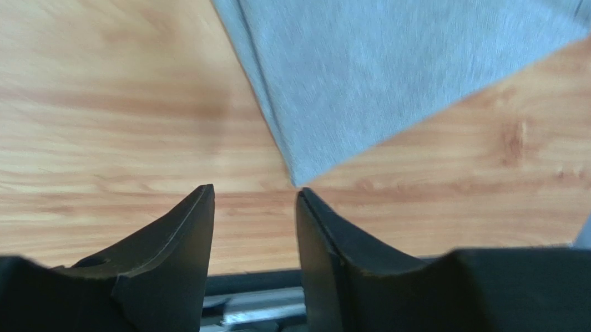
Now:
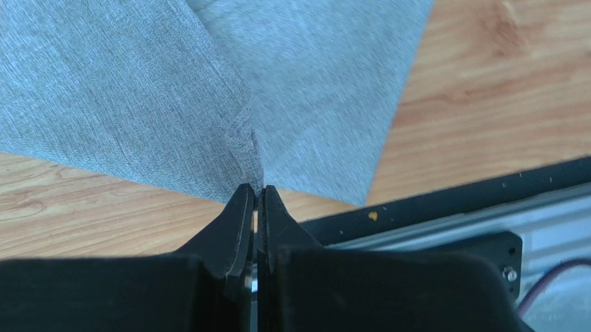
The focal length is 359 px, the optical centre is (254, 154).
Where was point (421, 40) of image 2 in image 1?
[459, 138]
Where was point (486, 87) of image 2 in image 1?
[485, 184]
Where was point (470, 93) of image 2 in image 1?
[473, 187]
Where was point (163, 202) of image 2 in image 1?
hidden
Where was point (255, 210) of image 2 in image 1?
on the gripper
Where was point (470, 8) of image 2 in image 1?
[500, 122]
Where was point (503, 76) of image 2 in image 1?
[499, 179]
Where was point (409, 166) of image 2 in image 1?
[409, 235]
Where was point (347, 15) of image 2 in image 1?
[416, 102]
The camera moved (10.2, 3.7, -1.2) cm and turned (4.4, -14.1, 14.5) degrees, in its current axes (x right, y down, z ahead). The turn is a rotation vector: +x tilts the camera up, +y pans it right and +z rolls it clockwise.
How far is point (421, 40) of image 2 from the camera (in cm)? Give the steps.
In image 1: (459, 138)
Lens distortion: small
Without the rotation = (459, 138) rotated by (-4.4, 14.1, -14.5) degrees = (586, 92)
Shift in x = 586 - 421 = 165 px
Pixels from centre = 586 - 254 = 332 px
Depth = (focal length * move right - pixels from centre * move ahead) / shift = (359 * 10.2 - 332 * (-1.2)) / 165 = (3661.8 - (-398.4)) / 165 = 4060.2 / 165 = 24.6 cm
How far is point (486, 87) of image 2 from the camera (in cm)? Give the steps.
In image 1: (485, 184)
Lens distortion: small
Without the rotation = (485, 184) rotated by (-4.4, 14.1, -14.5) degrees = (642, 136)
Shift in x = 642 - 486 = 156 px
Pixels from centre = 642 - 254 = 388 px
Depth = (focal length * move right - pixels from centre * move ahead) / shift = (359 * 10.2 - 388 * (-1.2)) / 156 = (3661.8 - (-465.6)) / 156 = 4127.4 / 156 = 26.5 cm
